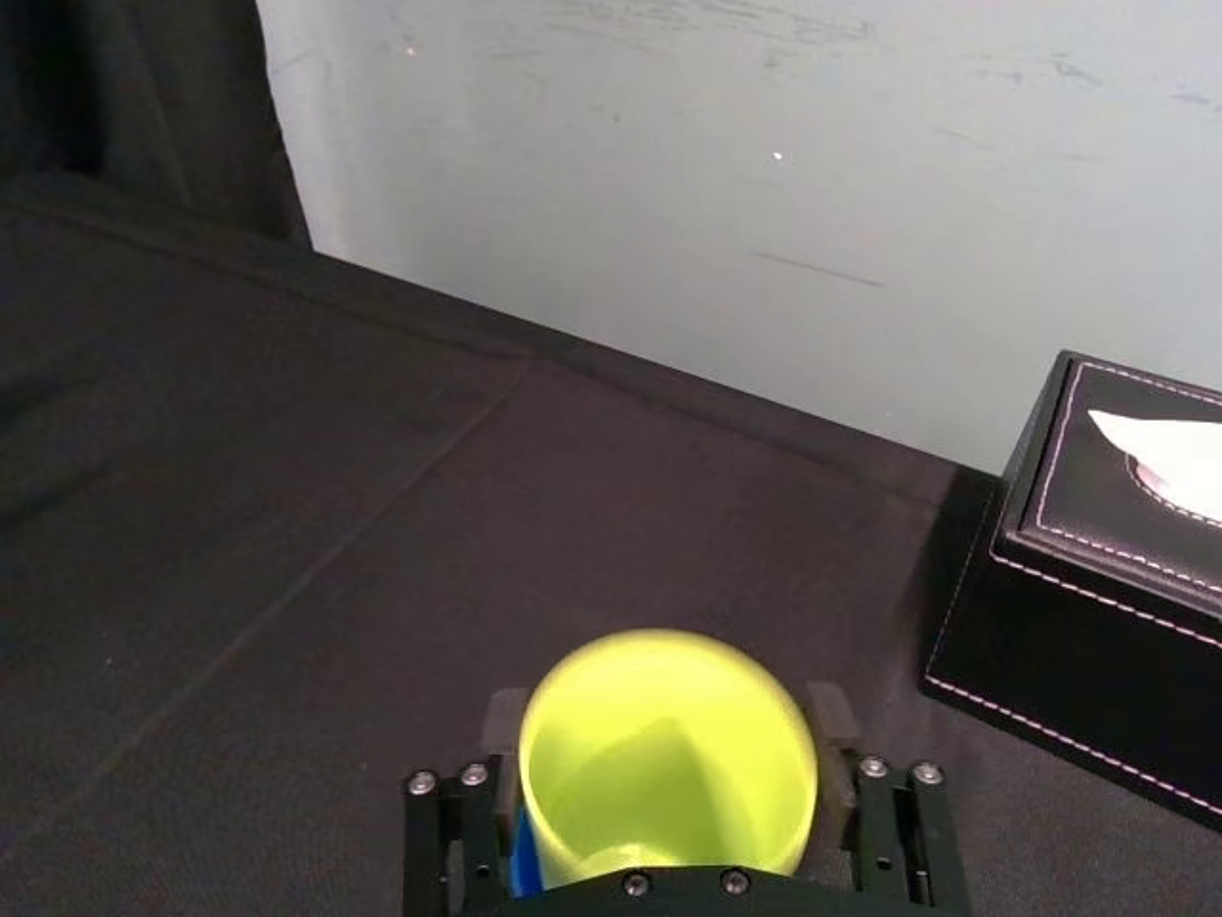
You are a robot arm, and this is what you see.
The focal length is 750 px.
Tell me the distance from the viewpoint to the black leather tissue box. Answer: 24 cm
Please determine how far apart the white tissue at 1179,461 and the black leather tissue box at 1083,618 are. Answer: 7 cm
